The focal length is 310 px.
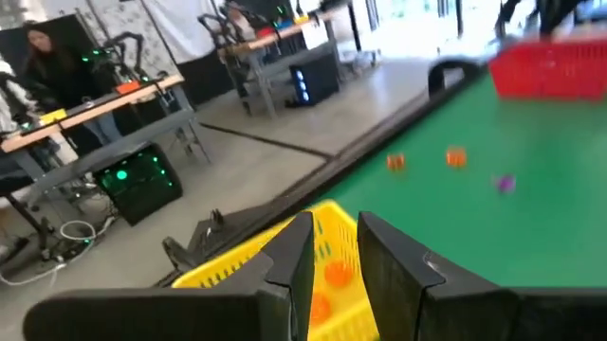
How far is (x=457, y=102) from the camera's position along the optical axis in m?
0.502

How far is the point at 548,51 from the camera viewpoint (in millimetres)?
412

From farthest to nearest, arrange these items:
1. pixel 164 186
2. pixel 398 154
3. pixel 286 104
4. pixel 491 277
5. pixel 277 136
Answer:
pixel 286 104, pixel 277 136, pixel 164 186, pixel 398 154, pixel 491 277

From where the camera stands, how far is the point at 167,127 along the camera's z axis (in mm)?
1951

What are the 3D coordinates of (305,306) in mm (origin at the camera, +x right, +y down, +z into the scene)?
(0, 35, 79)

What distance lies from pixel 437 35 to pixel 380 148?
3628 mm

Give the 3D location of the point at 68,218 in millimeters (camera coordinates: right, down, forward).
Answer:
(-1707, 324, 2180)

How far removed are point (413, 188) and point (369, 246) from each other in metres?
0.286

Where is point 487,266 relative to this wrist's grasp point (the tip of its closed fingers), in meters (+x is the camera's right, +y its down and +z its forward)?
(0.131, 0.054, 0.127)

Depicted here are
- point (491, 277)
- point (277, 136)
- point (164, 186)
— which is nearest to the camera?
point (491, 277)

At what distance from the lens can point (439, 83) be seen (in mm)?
625

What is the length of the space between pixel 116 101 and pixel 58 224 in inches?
49.36

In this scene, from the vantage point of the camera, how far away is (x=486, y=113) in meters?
0.446

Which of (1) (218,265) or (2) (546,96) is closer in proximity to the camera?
(1) (218,265)

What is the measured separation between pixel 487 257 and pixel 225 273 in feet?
0.696

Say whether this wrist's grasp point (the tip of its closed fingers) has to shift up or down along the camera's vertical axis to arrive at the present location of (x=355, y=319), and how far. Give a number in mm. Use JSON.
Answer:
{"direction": "down", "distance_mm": 66}

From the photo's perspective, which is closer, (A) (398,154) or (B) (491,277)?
(B) (491,277)

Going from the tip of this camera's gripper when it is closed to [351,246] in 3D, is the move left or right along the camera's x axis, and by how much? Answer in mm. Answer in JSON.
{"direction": "right", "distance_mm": 28}

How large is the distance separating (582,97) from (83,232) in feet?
8.376

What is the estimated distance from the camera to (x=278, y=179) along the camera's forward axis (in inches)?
78.88

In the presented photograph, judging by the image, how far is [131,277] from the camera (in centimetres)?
156.8

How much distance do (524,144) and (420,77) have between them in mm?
2771

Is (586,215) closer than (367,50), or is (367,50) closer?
(586,215)

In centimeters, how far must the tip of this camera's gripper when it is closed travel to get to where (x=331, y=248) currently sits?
17.8

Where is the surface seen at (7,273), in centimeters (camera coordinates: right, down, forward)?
(-194.5, 65.1, 197.8)

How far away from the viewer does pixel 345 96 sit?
10.352 feet

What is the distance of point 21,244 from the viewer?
2152mm
